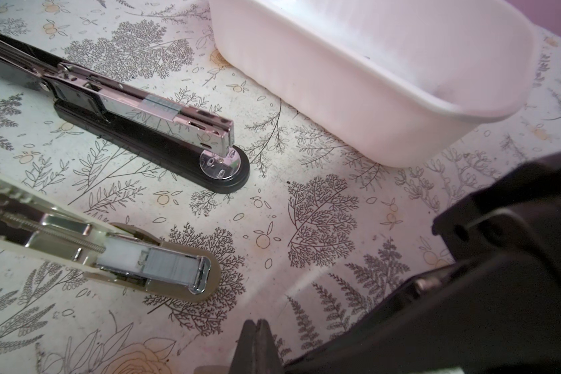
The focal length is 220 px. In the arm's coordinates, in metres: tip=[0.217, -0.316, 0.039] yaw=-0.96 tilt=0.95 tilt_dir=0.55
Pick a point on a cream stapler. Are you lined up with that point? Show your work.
Cream stapler: pixel (49, 219)
Going straight down, the gripper lands at: (249, 332)
Error right in the picture ≈ -0.090 m
Error up in the picture ≈ 0.042 m
Picture right, in the arm's axes = (cos(yaw), sin(yaw)) = (cos(-0.96), sin(-0.96)) = (0.574, -0.819)
Picture up, in the arm's axes = (-sin(yaw), cos(yaw)) = (0.819, 0.574)
Move = error right × picture right + error up × picture up = -0.090 × (0.574, -0.819) + 0.042 × (0.819, 0.574) = (-0.017, 0.098) m
New position = tip + move = (0.217, -0.316) + (-0.017, 0.098) = (0.200, -0.218) m
Distance to move = √((-0.017)² + 0.098²) = 0.099 m
Lined up (within 0.02 m)? 0.099 ≥ 0.02, so no
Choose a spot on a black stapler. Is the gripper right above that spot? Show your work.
Black stapler: pixel (111, 97)
Going straight down, the gripper lands at: (249, 332)
Error right in the picture ≈ -0.093 m
Error up in the picture ≈ 0.129 m
Picture right, in the arm's axes = (cos(yaw), sin(yaw)) = (cos(-0.96), sin(-0.96)) = (0.574, -0.819)
Picture up, in the arm's axes = (-sin(yaw), cos(yaw)) = (0.819, 0.574)
Move = error right × picture right + error up × picture up = -0.093 × (0.574, -0.819) + 0.129 × (0.819, 0.574) = (0.052, 0.150) m
New position = tip + move = (0.217, -0.316) + (0.052, 0.150) = (0.269, -0.166) m
Distance to move = √(0.052² + 0.150²) = 0.159 m
Lined up (within 0.02 m)? 0.159 ≥ 0.02, so no
